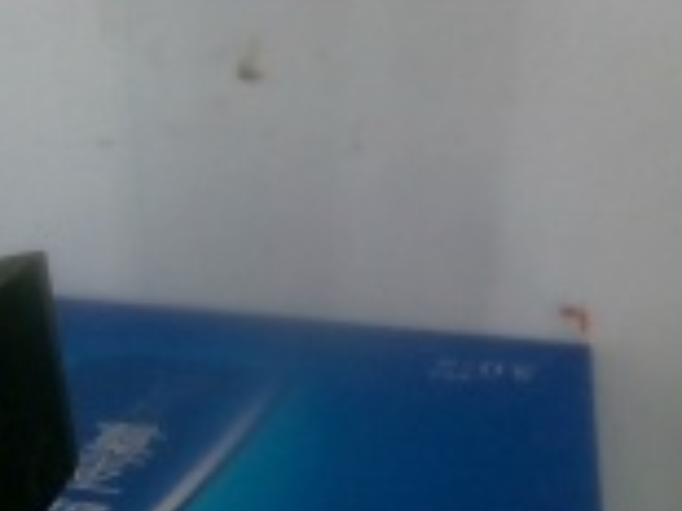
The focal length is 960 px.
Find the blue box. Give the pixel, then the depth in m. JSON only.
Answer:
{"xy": [345, 491], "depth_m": 0.234}

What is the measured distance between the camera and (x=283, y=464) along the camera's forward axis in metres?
0.245

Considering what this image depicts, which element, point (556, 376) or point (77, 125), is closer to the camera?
point (556, 376)

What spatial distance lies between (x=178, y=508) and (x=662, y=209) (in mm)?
178

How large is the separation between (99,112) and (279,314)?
0.302ft

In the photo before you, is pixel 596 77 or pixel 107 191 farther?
pixel 107 191

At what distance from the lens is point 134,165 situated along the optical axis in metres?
0.336

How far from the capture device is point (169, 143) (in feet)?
1.086

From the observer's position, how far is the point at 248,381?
0.291 meters

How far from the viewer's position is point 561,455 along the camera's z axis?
24.9 centimetres

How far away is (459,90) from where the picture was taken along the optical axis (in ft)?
1.000

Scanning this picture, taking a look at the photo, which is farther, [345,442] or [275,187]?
[275,187]

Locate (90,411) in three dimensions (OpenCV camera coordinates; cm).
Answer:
(-6.8, 4.3, 27.2)

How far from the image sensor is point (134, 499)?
23.1 centimetres

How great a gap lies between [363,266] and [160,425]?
3.78 inches

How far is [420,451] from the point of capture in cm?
25.1

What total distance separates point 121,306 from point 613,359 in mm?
175

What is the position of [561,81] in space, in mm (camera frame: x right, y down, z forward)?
(70, -55, 297)
